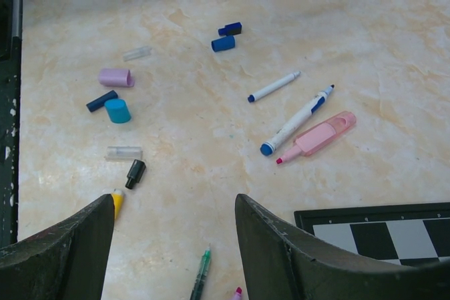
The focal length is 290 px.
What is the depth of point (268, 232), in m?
0.096
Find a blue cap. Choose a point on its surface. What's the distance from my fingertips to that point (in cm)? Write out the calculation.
Where the fingertips would meet: at (174, 202), depth: about 14.9 cm
Blue cap: at (222, 43), depth: about 40.4 cm
Ahead = object depth - fingertip depth = 40.4 - 14.9 = 25.5 cm
Right of the fingertips: about 6.0 cm
Down from the fingertips: about -18.7 cm
Total distance = sqrt(ahead^2 + right^2 + down^2) = sqrt(25.5^2 + 6.0^2 + (-18.7)^2) = 32.2 cm
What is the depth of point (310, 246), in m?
0.084
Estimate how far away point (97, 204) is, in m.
0.124
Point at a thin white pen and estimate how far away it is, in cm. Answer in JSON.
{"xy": [283, 81], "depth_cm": 37.8}
